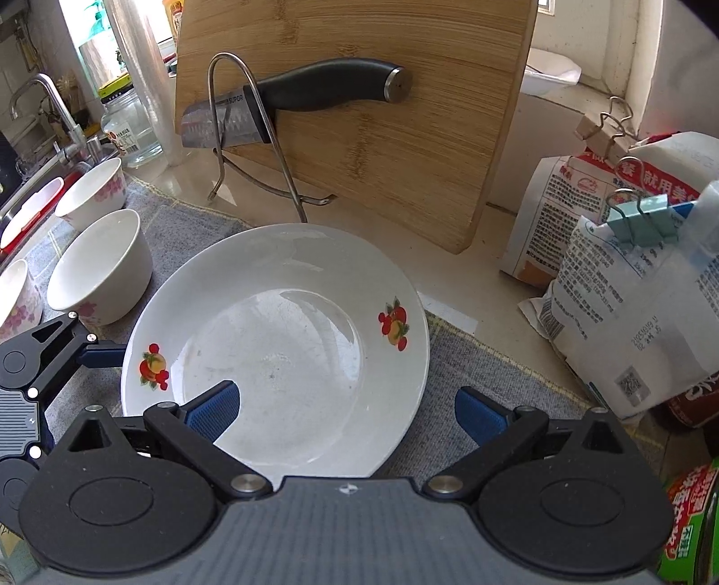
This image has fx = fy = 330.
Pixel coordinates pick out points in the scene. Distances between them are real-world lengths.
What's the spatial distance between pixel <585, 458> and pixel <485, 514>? That's roughly 3.0 centimeters.
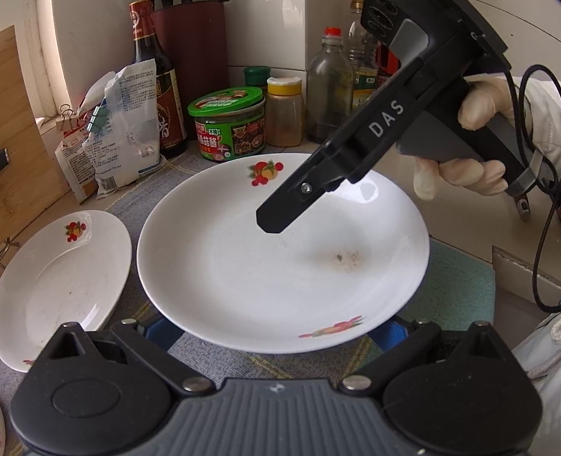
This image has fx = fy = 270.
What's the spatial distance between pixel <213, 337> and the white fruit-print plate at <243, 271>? That's roughly 6.6 centimeters.
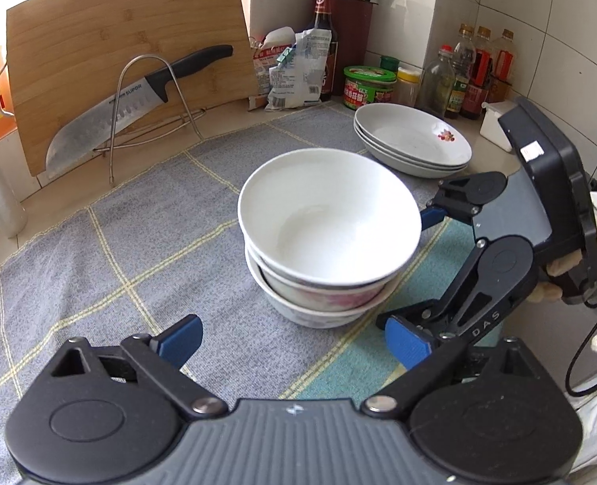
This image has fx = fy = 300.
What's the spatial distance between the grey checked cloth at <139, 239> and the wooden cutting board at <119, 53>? That's roughly 25.2 centimeters.
